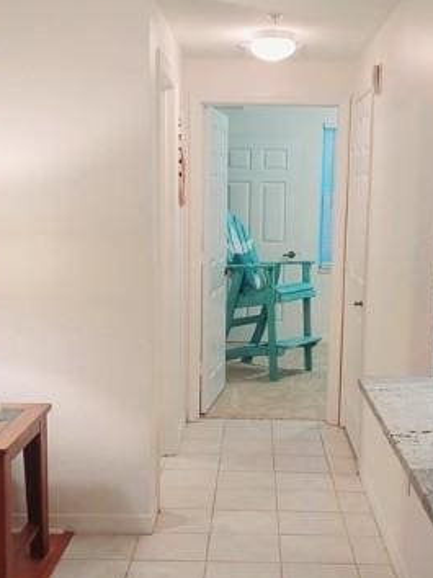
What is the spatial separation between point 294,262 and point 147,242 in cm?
333

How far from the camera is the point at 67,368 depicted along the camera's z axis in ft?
10.4

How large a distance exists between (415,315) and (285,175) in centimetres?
470

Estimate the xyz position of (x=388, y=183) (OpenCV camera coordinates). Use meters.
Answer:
(0.73, -0.44, 3.34)

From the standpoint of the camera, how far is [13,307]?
124 inches

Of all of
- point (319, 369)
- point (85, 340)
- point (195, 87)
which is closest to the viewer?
point (85, 340)

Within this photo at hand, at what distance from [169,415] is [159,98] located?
162 cm

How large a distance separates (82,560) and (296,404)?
2.57 m

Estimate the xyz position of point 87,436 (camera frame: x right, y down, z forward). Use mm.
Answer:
(-527, 608, 3206)

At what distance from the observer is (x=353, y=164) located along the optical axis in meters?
4.37

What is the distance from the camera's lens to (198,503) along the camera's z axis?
11.7 feet

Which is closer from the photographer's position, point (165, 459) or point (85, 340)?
point (85, 340)

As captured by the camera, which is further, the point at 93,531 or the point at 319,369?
the point at 319,369

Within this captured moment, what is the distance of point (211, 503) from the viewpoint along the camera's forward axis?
3.55 m

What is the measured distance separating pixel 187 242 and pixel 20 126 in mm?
1809

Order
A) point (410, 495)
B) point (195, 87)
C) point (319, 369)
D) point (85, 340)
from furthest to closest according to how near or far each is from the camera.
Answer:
point (319, 369)
point (195, 87)
point (85, 340)
point (410, 495)

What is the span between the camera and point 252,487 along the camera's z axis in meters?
3.75

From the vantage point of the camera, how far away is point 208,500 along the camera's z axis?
359 cm

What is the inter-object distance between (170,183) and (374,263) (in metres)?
1.11

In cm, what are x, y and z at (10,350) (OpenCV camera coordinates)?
(-82, 25, 317)

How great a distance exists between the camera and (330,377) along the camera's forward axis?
4.88 m

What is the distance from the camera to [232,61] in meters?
4.61

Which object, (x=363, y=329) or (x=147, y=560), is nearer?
(x=147, y=560)
